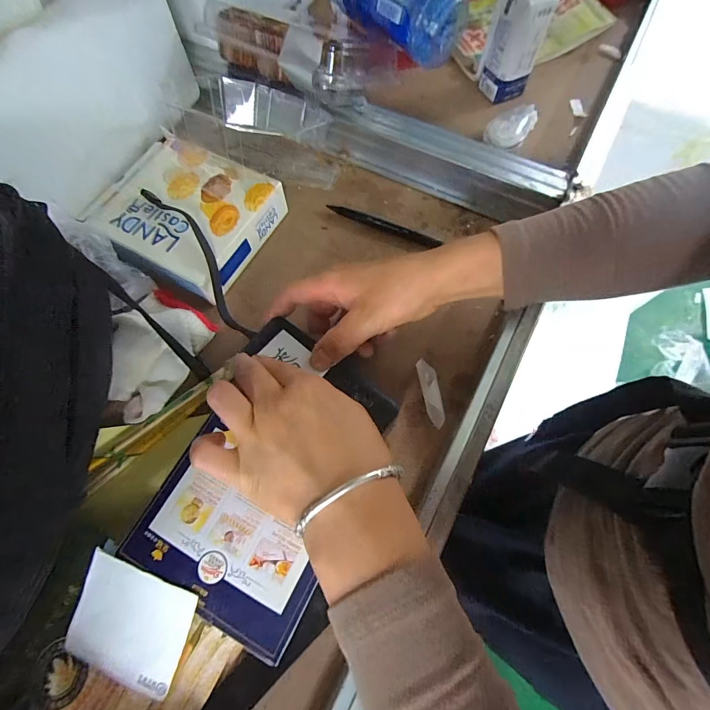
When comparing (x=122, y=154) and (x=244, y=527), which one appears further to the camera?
(x=122, y=154)

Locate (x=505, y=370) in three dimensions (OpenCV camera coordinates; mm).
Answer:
(118, 12, 287)

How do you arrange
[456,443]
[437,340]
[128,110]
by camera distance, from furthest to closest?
1. [128,110]
2. [437,340]
3. [456,443]

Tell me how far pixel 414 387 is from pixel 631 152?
86.7 cm

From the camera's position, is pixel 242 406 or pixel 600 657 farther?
pixel 600 657

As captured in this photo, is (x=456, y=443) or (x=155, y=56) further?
(x=155, y=56)

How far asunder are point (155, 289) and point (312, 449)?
0.819ft

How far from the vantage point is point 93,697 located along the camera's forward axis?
0.225 meters

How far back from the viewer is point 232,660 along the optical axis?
0.236 m

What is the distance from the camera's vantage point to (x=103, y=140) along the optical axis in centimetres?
37.4

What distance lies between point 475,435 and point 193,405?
0.235 metres

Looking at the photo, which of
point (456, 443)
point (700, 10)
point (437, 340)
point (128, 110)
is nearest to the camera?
point (456, 443)

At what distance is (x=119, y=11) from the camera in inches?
12.89

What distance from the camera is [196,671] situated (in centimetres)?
22.9

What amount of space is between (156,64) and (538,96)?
0.454 m

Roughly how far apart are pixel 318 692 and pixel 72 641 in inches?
6.46

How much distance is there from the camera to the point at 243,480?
205 millimetres

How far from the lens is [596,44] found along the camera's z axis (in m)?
0.486

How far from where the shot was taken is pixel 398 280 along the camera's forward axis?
0.263 meters

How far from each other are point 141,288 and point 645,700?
511 millimetres

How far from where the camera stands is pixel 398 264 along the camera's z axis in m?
0.266

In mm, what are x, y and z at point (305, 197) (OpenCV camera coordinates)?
(-56, -175, 407)

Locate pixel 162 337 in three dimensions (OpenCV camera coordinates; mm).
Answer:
(-169, -16, 323)
